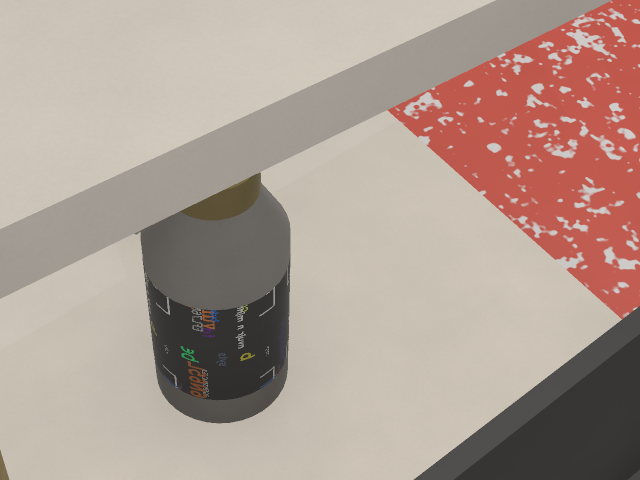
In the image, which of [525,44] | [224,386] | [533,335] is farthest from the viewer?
[525,44]

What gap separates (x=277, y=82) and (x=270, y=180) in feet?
0.995

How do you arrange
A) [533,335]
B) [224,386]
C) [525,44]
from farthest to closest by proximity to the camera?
[525,44]
[533,335]
[224,386]

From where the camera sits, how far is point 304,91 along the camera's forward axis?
221 mm

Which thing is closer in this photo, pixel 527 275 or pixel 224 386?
pixel 224 386

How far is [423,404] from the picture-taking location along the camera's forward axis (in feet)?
1.473

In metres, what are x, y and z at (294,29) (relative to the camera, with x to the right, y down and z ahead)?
(-0.005, -0.040, 0.232)

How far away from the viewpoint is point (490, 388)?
455 mm

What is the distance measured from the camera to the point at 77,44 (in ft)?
0.744

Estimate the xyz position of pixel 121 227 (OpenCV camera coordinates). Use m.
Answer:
(-0.035, -0.002, 0.213)

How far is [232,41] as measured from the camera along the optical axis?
22.9 cm

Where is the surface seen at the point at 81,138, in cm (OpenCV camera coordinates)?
(-4.1, -1.8, 21.0)

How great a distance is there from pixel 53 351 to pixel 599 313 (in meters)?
0.214

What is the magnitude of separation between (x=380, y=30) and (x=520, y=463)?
0.156 m

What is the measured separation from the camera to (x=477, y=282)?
0.489 m

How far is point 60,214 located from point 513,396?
0.930ft

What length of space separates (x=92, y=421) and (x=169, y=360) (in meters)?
0.042

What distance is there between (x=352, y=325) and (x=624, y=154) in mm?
176

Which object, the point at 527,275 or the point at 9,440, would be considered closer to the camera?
the point at 9,440

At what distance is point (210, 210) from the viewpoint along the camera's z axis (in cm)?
37.0

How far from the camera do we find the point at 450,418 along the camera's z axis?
0.445 m

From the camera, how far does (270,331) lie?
0.413 meters
